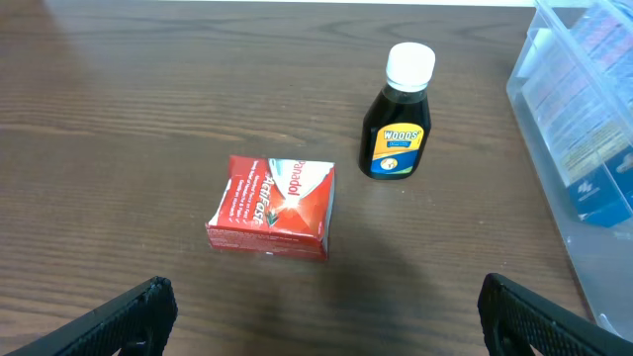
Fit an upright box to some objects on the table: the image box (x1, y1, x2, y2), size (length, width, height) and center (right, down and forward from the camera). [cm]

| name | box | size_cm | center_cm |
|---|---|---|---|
| red medicine box | [207, 155, 334, 260] | [8.2, 6.7, 3.6] | [-3.0, 2.3, 24.3] |

